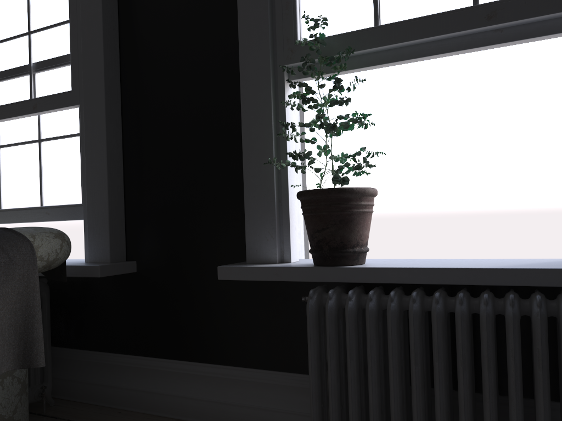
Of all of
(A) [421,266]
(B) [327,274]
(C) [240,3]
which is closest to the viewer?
(A) [421,266]

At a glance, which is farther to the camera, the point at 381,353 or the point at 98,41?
the point at 98,41

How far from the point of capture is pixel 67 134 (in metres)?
3.20

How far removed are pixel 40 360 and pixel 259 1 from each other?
194cm

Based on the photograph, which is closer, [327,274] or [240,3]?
[327,274]

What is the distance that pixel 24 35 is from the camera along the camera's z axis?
3286 millimetres

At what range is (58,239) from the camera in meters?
2.17

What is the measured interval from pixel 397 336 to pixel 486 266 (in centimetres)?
45

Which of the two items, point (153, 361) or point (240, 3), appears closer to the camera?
point (240, 3)

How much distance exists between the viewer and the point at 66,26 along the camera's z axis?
312cm

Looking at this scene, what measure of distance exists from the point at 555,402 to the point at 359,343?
0.84 m

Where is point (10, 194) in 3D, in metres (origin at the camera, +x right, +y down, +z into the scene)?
(-1.92, -0.18, 3.45)

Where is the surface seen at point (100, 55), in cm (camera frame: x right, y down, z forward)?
(-108, -99, 292)

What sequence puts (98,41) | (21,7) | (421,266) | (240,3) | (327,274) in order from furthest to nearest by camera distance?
(21,7), (98,41), (240,3), (327,274), (421,266)

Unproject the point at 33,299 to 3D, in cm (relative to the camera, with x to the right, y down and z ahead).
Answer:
(-99, 32, 195)

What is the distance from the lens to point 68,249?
227 cm

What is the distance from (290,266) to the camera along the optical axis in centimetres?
225

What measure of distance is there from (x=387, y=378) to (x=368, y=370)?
203 mm

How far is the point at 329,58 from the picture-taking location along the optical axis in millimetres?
2155

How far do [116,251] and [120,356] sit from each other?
0.67 metres

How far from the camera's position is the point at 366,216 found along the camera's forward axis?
2.15 metres

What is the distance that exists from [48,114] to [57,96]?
8.8 inches

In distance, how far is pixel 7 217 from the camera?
342 cm
